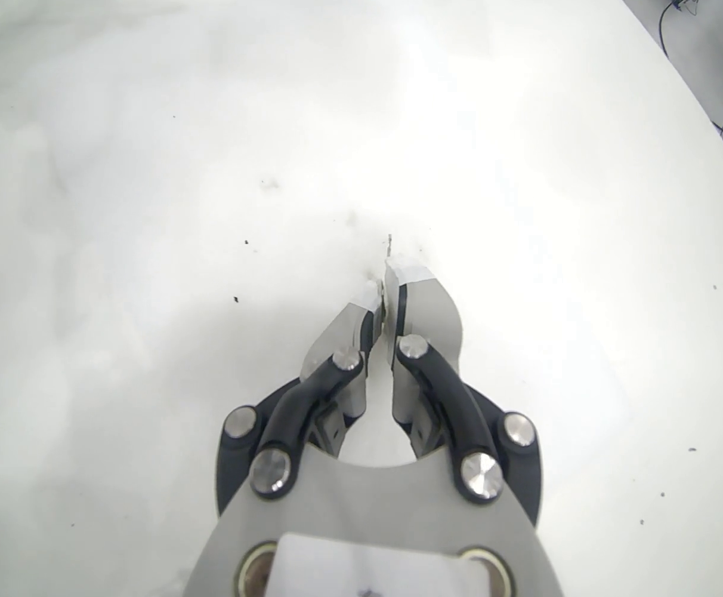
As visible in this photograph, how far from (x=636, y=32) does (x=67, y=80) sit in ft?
1.334

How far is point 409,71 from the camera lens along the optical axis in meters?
0.146

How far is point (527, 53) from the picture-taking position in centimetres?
16.8

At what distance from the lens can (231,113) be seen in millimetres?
123

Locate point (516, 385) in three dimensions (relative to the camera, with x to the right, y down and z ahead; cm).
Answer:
(8.3, 4.5, 15.3)

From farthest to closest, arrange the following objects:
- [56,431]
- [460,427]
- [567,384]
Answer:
[567,384] > [56,431] > [460,427]

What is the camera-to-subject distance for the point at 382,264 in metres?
0.137

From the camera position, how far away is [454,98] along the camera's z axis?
15.2cm

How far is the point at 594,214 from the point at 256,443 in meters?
0.221

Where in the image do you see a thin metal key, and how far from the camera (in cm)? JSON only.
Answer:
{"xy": [390, 244], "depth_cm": 13.9}

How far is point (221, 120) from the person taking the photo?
0.122 m

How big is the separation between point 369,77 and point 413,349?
0.146 metres

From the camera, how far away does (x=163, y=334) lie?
0.376 feet

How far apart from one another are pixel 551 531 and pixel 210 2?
1.099 feet

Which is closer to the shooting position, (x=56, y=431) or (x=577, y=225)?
(x=56, y=431)

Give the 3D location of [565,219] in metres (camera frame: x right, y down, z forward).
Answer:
(0.124, -0.048, 0.167)

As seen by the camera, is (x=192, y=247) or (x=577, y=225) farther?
(x=577, y=225)

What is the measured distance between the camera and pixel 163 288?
115 mm
